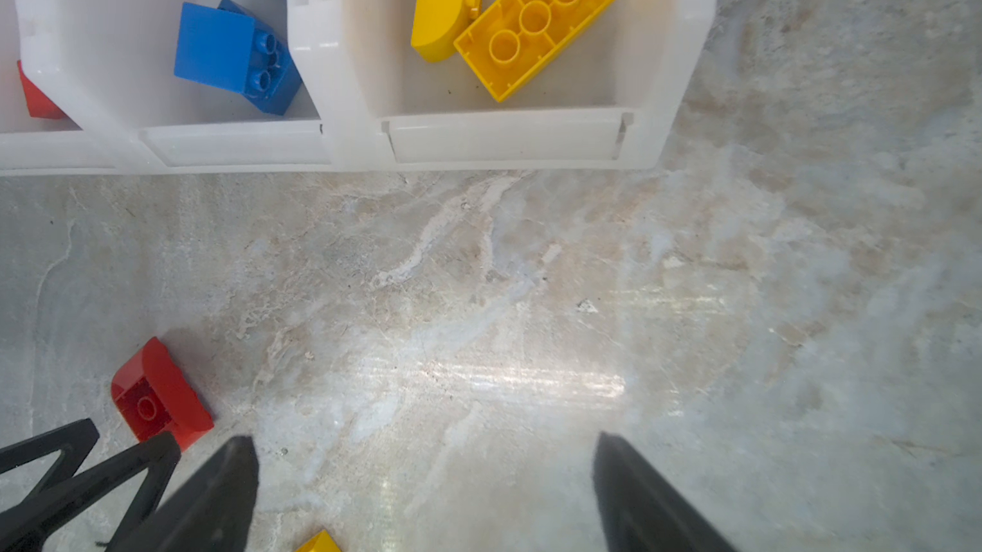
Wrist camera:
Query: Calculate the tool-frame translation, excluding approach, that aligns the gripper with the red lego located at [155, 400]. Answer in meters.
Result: You'd move 0.165m left and 0.116m down.
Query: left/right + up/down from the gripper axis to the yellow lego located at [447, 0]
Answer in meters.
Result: The gripper should go 0.003m right and 0.082m up.
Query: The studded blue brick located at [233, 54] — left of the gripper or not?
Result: Yes.
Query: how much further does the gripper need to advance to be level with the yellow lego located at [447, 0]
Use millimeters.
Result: Close to 134mm.
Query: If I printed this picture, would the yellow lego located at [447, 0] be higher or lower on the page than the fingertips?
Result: In the picture, the yellow lego located at [447, 0] appears higher than the fingertips.
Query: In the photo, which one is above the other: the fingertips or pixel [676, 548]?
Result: In the photo, the fingertips are above pixel [676, 548].
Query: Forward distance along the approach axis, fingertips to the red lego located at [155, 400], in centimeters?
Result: About 11.7cm along the axis.
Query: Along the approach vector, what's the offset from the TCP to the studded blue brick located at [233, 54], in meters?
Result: 0.144m from the fingertips.
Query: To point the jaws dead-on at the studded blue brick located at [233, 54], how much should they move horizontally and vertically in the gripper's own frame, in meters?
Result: Shift 0.094m left and 0.060m up.
